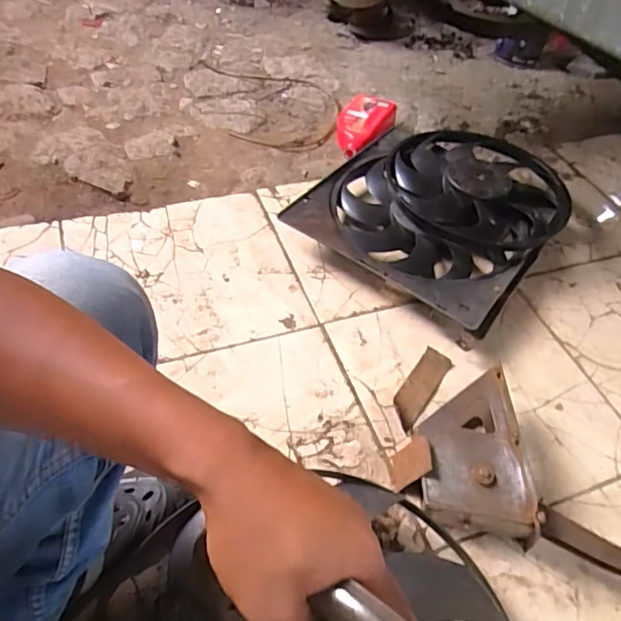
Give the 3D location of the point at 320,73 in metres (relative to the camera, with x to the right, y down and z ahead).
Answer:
(0.028, -0.641, 1.417)

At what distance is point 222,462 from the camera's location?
0.841ft

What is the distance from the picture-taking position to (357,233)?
40.34 inches

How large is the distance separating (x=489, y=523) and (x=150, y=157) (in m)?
0.931

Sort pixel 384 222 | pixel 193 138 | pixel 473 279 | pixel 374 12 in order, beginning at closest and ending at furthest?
pixel 473 279, pixel 384 222, pixel 193 138, pixel 374 12

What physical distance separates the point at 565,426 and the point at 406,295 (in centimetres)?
33.8

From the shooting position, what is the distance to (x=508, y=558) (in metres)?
0.686

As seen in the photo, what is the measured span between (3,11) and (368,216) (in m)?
1.186

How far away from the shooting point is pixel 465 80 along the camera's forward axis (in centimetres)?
146.0

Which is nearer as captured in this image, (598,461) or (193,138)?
(598,461)

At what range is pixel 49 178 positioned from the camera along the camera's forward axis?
3.421 feet

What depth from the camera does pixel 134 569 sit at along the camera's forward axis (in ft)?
2.053

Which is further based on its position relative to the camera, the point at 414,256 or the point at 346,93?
the point at 346,93

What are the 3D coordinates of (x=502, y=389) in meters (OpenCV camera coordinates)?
(0.280, 0.115, 0.762)

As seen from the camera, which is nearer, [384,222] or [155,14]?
[384,222]

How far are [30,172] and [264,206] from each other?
473 mm

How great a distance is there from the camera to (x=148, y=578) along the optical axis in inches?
24.93

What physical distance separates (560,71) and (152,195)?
4.069ft

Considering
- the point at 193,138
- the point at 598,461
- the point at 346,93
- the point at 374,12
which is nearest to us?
the point at 598,461

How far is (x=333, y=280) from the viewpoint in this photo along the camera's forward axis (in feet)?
3.214

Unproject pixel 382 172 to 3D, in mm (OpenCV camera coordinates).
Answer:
(159, -304, 1155)

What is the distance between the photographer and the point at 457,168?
1.071 metres

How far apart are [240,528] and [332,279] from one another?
0.754 meters
